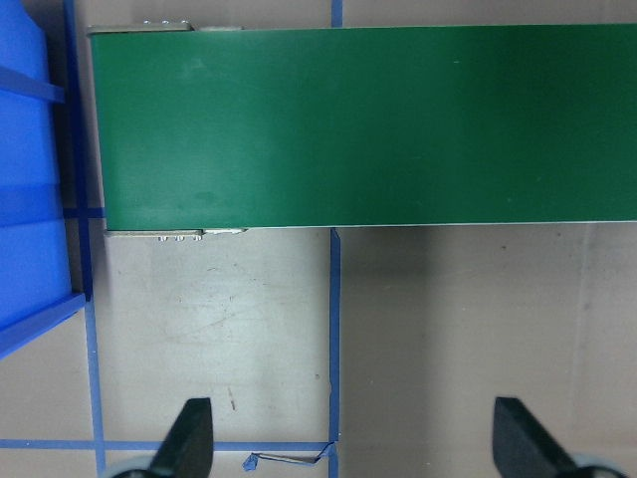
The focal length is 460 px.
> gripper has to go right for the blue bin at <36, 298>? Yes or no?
no
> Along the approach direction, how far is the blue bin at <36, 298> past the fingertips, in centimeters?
22.2 centimeters from the fingertips.
